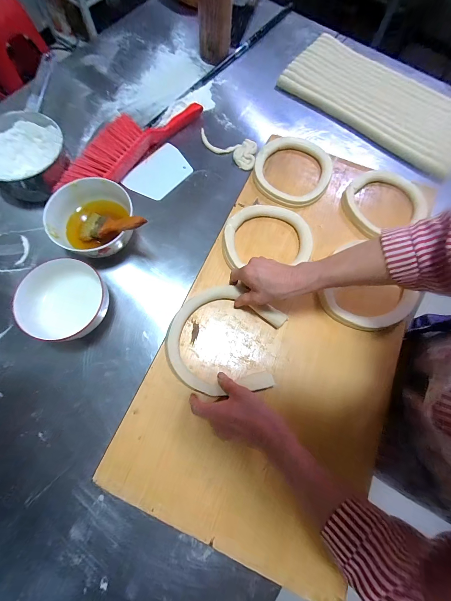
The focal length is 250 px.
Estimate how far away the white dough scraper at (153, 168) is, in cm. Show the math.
Edge pixels: (131, 191), (178, 150)
True span across the view ≈ 13.9 cm
Span in pixels = sqrt((178 - 131)^2 + (191 - 150)^2) = 62 px
Depth = focal length * true span / span in pixels = 250 * 13.9 / 62 = 56.0 cm
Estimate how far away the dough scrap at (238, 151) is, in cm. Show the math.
Edge pixels: (200, 136), (257, 150)
True span across the view ≈ 13.5 cm
Span in pixels = sqrt((257 - 200)^2 + (150 - 136)^2) = 59 px
Depth = focal length * true span / span in pixels = 250 * 13.5 / 59 = 57.2 cm
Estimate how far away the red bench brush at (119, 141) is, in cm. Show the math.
Edge pixels: (54, 190), (202, 106)
True span across the view ≈ 37.1 cm
Span in pixels = sqrt((202 - 54)^2 + (190 - 106)^2) = 170 px
Depth = focal length * true span / span in pixels = 250 * 37.1 / 170 = 54.6 cm
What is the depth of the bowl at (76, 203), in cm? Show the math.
Edge pixels: (42, 214), (133, 214)
True span across the view ≈ 17.0 cm
Span in pixels = 133 - 42 = 91 px
Depth = focal length * true span / span in pixels = 250 * 17.0 / 91 = 46.7 cm
